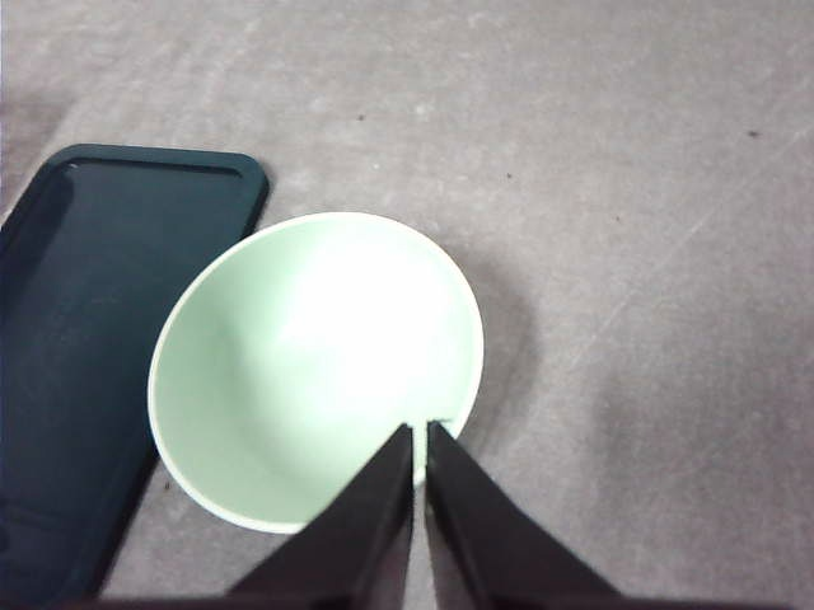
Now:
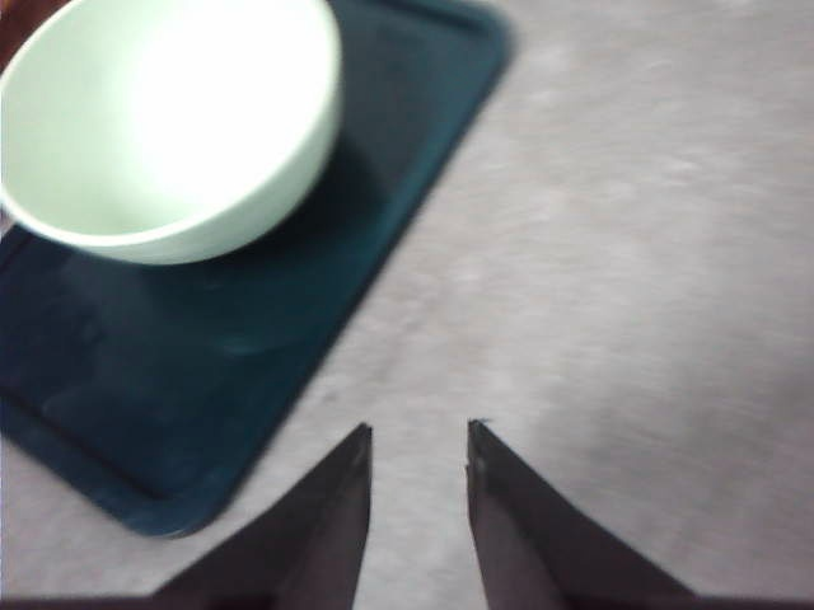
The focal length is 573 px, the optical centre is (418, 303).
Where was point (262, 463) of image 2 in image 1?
[116, 553]
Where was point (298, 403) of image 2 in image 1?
[138, 496]
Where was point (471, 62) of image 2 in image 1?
[239, 197]
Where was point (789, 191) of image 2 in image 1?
[476, 235]
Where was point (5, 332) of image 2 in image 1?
out of view
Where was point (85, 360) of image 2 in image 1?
out of view
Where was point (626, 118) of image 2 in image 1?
[359, 211]
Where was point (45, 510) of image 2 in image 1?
out of view
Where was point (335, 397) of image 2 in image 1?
[168, 482]
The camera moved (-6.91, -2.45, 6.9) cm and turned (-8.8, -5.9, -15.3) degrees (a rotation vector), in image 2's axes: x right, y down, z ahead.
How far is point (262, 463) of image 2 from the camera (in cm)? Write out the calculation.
Same point in image 1: (116, 553)
Lens distortion: small
Without the rotation = (116, 553) rotated by (8.8, 5.9, 15.3) degrees = (159, 374)
Parallax in x = 159 - 262 = -103 px
Pixels from centre = 159 - 418 = -259 px
Depth = (focal length · move right - pixels from centre · move ahead) / parallax = (573 · (-6.91) - (-259) · 6.9) / (-103) = (-3959.43 - (-1787.1)) / (-103) = -2172.33 / (-103) = 21.1 cm
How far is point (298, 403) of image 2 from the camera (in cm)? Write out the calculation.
Same point in image 1: (138, 496)
Lens distortion: small
Without the rotation = (138, 496) rotated by (8.8, 5.9, 15.3) degrees = (188, 330)
Parallax in x = 188 - 298 = -110 px
Pixels from centre = 188 - 418 = -230 px
Depth = (focal length · move right - pixels from centre · move ahead) / parallax = (573 · (-6.91) - (-230) · 6.9) / (-110) = (-3959.43 - (-1587)) / (-110) = -2372.43 / (-110) = 21.6 cm
